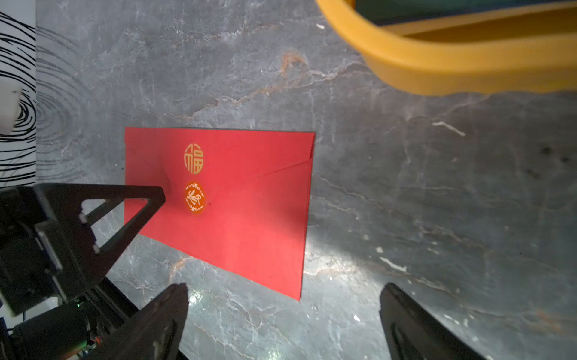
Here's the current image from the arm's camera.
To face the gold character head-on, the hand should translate 3.2 inches to the left and 0.9 inches up.
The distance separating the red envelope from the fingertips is 3.0 inches.
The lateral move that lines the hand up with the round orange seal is 3.2 inches to the left.
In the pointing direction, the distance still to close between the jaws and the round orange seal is 3.8 inches.
